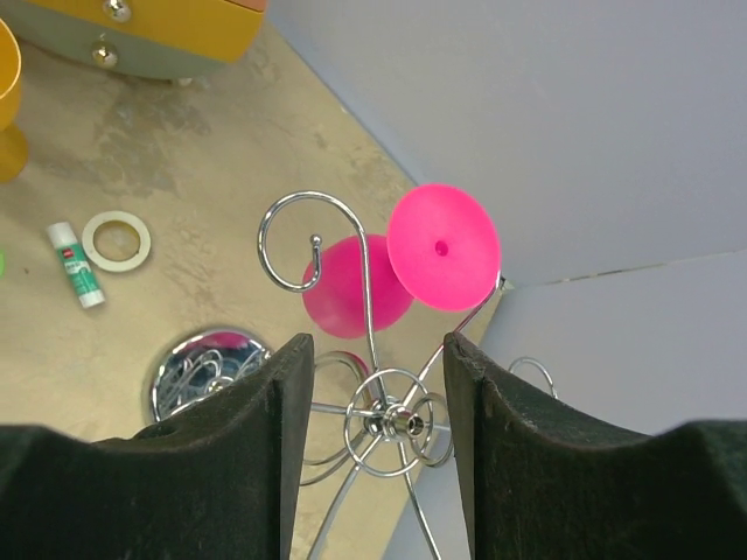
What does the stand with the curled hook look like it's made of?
It looks like it's made of shiny metal wire.

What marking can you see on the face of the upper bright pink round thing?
A small darker pink spot

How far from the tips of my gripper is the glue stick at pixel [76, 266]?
398 mm.

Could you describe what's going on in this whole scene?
A pair of black gripper fingers reaches in from the bottom, over a shiny wire stand with a curled hook and bright pink round pieces. A glue stick and a roll of tape lie on the beige surface to the left, near a yellow cup-like object and part of a yellow and grey-green object with round metallic knobs. Plain pale grey panels fill the right side.

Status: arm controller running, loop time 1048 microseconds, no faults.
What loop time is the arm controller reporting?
The arm controller reports a loop time of 1048 microseconds.

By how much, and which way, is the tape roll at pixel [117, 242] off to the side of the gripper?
Left by 267 mm.

